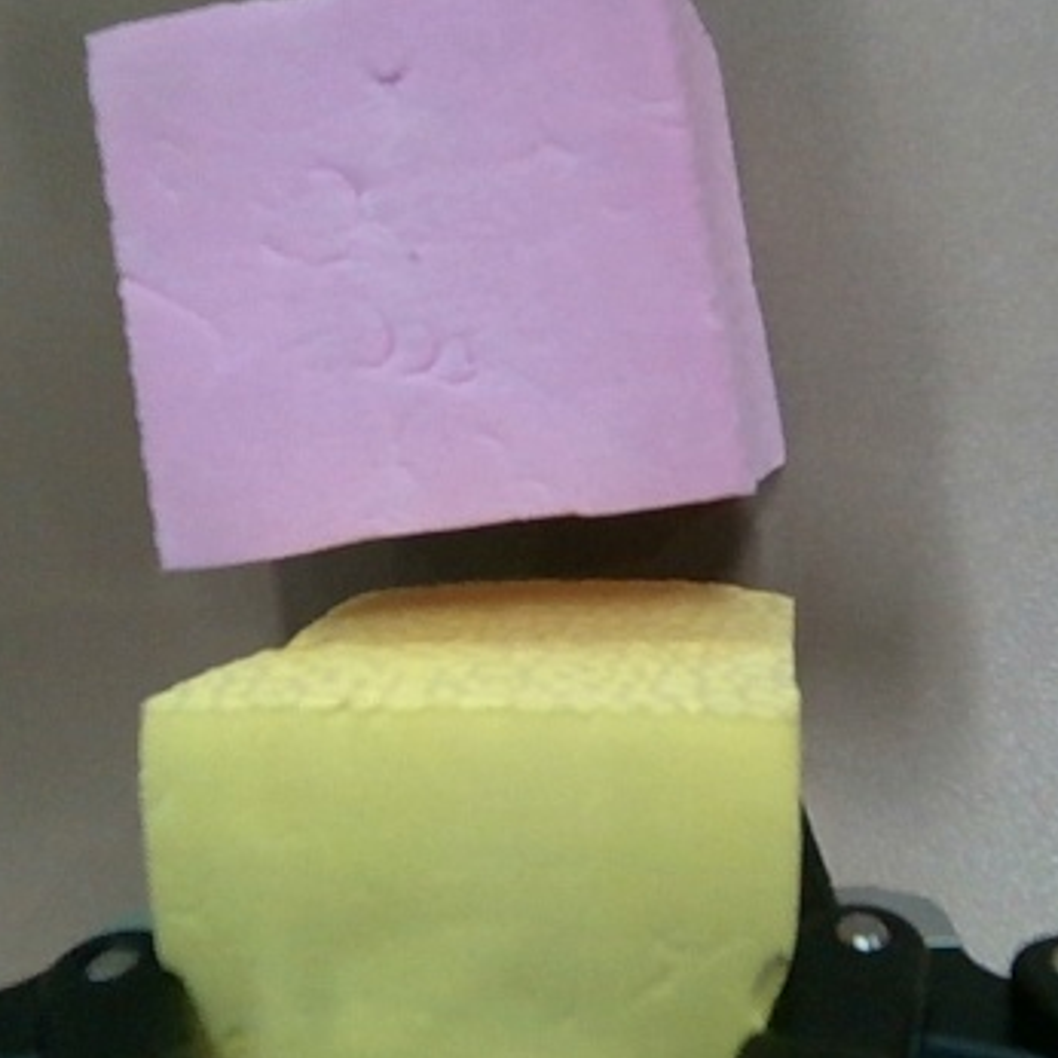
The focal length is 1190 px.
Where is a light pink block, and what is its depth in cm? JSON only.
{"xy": [432, 249], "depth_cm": 11.9}
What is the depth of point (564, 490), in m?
0.12
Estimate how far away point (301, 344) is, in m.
0.12
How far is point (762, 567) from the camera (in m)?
0.17
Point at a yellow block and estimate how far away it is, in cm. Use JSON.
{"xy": [475, 830], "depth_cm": 9.6}
